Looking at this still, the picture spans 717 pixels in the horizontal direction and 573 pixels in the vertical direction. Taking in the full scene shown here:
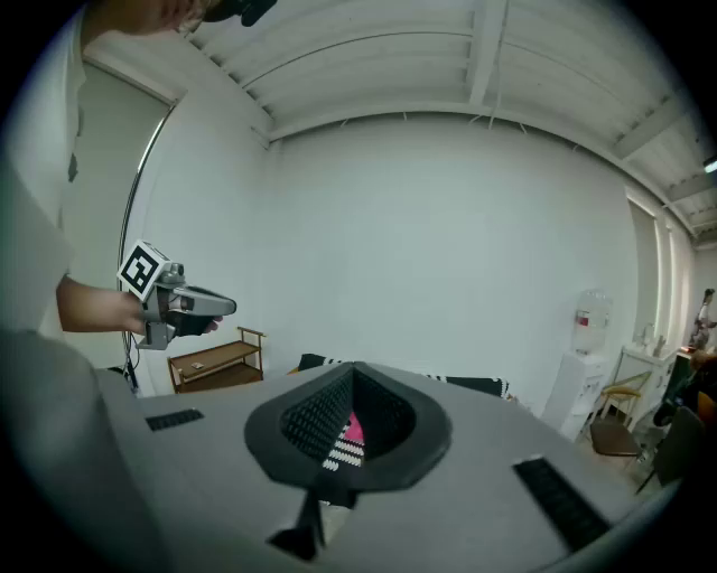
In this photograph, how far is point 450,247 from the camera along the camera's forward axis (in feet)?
3.57

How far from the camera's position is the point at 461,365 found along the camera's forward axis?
3.405 feet

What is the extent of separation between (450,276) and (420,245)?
0.30 metres

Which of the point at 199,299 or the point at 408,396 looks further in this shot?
the point at 199,299

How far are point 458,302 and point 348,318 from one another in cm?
79.2

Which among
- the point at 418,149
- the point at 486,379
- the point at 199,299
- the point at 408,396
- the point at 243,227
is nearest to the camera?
the point at 408,396

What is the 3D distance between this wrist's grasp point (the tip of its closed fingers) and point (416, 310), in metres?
1.12

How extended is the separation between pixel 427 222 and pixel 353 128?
1.19 meters

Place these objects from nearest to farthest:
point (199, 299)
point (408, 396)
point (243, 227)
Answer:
1. point (408, 396)
2. point (199, 299)
3. point (243, 227)

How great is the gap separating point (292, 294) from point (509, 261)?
169.4 centimetres

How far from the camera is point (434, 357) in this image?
109.4 cm

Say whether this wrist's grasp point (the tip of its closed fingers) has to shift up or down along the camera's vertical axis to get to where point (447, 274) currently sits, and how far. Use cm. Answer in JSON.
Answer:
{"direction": "up", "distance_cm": 10.3}

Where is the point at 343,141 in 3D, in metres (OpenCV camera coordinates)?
(-0.132, -1.313, 1.336)

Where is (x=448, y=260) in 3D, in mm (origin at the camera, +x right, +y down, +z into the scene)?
(624, -150, 1091)

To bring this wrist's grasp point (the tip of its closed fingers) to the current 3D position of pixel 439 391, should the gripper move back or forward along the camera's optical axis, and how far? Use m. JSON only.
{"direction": "back", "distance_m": 0.038}

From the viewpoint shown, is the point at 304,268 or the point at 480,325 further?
the point at 304,268

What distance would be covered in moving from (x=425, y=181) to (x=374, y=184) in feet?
1.28

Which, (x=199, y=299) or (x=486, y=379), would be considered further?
(x=486, y=379)

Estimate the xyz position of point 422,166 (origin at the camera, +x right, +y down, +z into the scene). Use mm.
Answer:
(511, -908, 1146)

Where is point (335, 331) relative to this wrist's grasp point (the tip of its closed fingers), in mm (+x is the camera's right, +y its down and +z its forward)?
(-164, 335, 1194)

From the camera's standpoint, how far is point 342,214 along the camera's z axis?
4.306 feet

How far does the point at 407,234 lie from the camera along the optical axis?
117.4cm

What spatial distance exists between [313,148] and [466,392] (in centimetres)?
199.9

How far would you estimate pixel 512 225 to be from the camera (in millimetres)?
959

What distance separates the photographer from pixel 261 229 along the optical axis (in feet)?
5.06

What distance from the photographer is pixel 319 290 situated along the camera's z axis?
1346 millimetres

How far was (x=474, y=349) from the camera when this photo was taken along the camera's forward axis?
101.7 centimetres
